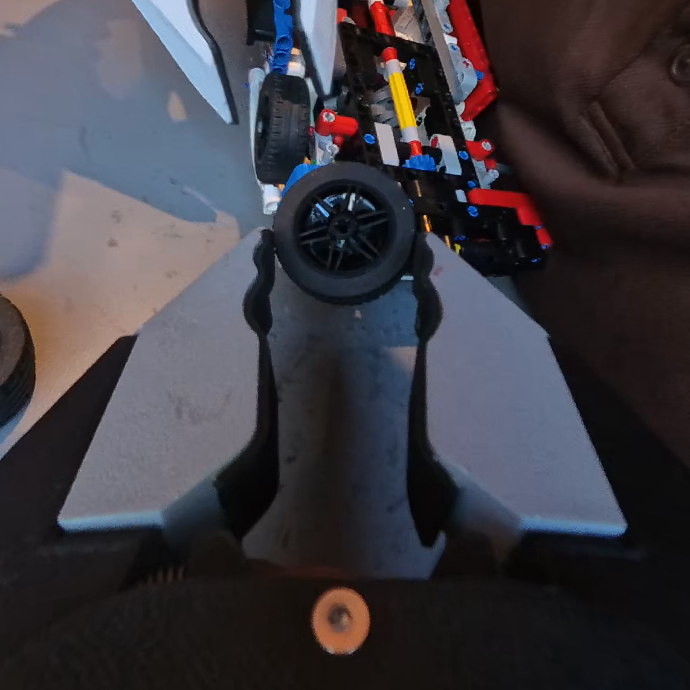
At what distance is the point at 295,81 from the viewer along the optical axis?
6.87 inches

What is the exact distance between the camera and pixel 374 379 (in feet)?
0.655

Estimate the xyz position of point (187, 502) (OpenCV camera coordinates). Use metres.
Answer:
(-0.021, 0.020, 0.068)

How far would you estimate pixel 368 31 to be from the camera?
0.693 feet

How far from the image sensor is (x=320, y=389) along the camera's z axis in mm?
188

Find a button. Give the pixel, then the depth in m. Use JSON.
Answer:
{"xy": [689, 64], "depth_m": 0.161}

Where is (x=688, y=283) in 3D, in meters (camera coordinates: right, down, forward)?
(0.123, -0.024, 0.172)

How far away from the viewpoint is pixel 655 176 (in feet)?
0.572

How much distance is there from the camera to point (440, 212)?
0.188 metres

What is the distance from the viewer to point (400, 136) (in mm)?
209

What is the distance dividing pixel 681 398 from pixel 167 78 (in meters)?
0.269

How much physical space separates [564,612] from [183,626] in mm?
39

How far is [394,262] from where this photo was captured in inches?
5.39

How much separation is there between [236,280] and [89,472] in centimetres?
5.0
